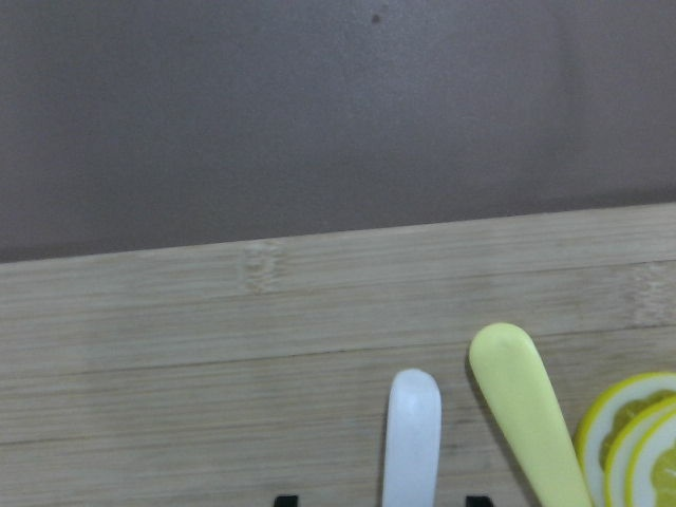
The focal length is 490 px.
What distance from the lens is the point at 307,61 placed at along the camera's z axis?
0.633 ft

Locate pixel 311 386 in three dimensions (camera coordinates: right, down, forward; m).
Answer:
(-0.010, 0.046, 0.169)

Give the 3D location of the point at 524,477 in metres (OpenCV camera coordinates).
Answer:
(0.063, 0.077, 0.165)

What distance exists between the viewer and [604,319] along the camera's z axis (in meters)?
0.168

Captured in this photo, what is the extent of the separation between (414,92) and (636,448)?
14.5cm

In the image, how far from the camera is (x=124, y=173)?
0.192m

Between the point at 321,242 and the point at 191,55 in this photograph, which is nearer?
the point at 321,242

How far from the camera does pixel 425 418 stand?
0.157 m

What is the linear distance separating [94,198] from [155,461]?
102mm

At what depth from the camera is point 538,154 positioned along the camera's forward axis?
189mm

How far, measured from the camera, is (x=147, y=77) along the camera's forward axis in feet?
0.636

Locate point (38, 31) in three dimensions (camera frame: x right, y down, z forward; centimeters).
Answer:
(-12.1, -8.9, 19.6)

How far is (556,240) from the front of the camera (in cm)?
17.0

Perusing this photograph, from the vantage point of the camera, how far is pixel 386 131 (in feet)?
0.626

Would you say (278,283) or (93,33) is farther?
(93,33)

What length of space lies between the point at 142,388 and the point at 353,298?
0.263 ft

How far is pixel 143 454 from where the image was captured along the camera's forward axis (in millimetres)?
169

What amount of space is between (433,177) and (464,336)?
0.203 ft

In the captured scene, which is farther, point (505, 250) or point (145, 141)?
point (145, 141)

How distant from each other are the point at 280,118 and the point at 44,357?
122 mm

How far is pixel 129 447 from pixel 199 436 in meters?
0.025
